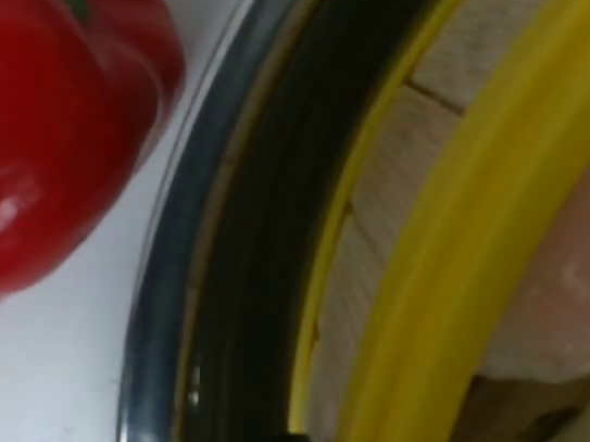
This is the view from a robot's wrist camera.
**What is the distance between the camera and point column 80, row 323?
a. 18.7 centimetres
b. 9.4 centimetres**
a. 18.7 centimetres

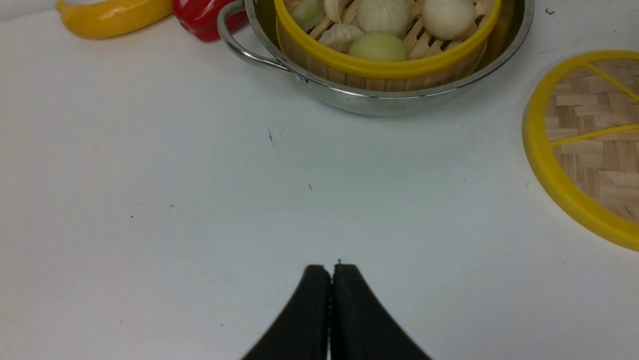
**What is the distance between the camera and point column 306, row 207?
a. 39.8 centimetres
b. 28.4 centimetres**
a. 39.8 centimetres

